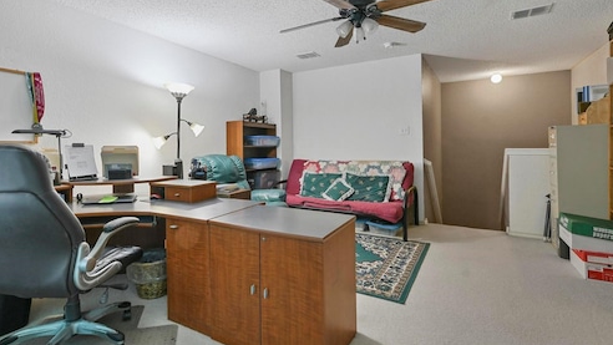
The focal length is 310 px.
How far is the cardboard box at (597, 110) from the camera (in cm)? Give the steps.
Endpoints: (605, 95), (605, 123)
Physical size ~ 30.0 cm
Size in pixels = 123 - 95 = 28 px
Depth = focal length * physical size / size in pixels = 310 * 30.0 / 28 = 332.1 cm
